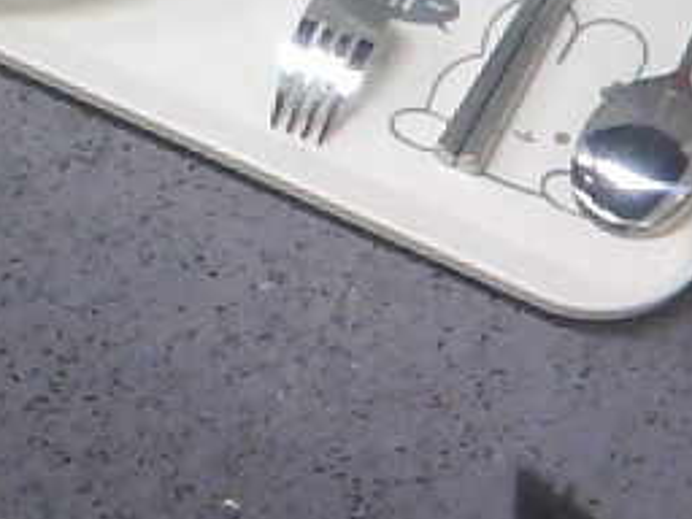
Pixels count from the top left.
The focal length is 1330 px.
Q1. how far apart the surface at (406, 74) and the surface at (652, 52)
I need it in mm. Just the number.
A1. 74

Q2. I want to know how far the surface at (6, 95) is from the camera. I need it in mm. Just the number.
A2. 383

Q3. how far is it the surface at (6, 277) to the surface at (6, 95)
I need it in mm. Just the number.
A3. 60

